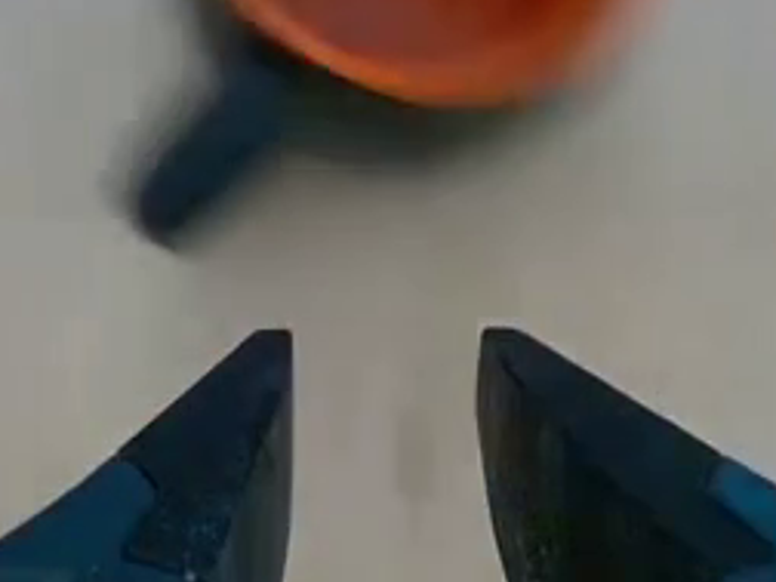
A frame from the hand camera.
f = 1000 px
gripper aperture needed for the handle at [229, 137]?
(a) 2.4 centimetres
(b) 1.1 centimetres
Answer: a
So how far away from us is the handle at [229, 137] in this picture?
(a) 14.3 centimetres
(b) 28.2 centimetres
Answer: b
How long is the handle at [229, 137], as best you can tell?
(a) 11.9 centimetres
(b) 5.9 centimetres
Answer: b
